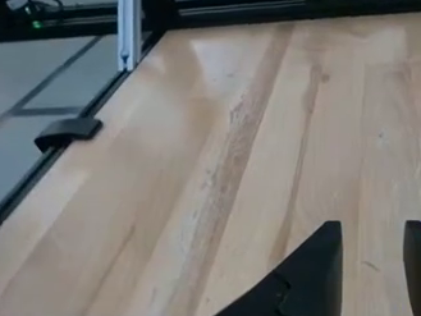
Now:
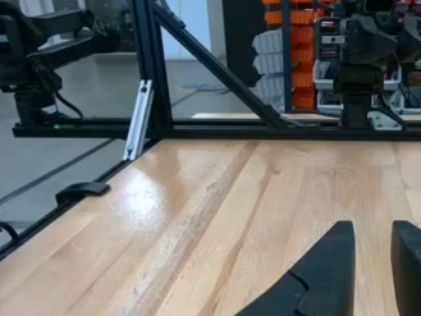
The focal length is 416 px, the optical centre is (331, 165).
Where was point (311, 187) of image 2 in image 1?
[379, 104]
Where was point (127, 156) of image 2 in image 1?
[123, 66]
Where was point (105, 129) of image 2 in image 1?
[94, 23]
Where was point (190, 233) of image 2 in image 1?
[212, 206]
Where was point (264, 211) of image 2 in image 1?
[315, 157]
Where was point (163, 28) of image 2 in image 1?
out of view
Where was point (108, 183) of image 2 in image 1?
[98, 117]
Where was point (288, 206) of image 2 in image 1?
[350, 144]
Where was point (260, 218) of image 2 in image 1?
[311, 170]
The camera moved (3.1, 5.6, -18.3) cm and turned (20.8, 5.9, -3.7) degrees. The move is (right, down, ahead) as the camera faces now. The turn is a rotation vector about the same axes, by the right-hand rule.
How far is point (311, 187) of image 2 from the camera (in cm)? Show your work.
Match in image 1: (379, 104)
Lens distortion: small
Corrected for the turn = (379, 104) rotated by (-20.8, -5.9, 3.7) degrees = (335, 259)
Parallax in y = 259 - 187 = 72 px
Pixels from centre = 259 - 165 = 94 px
Depth = (focal length * move down - pixels from centre * move ahead) / parallax = (416 * 5.6 - 94 * (-18.3)) / 72 = (2329.6 - (-1720.2)) / 72 = 4049.8 / 72 = 56.2 cm
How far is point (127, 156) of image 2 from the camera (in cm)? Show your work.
Match in image 1: (123, 66)
Lens distortion: small
Corrected for the turn = (123, 66) rotated by (-20.8, -5.9, 3.7) degrees = (75, 203)
Parallax in x = 75 - 127 = -52 px
Pixels from centre = 75 - 331 = -256 px
Depth = (focal length * move right - pixels from centre * move ahead) / parallax = (416 * 3.1 - (-256) * (-18.3)) / (-52) = (1289.6 - 4684.8) / (-52) = -3395.2 / (-52) = 65.3 cm
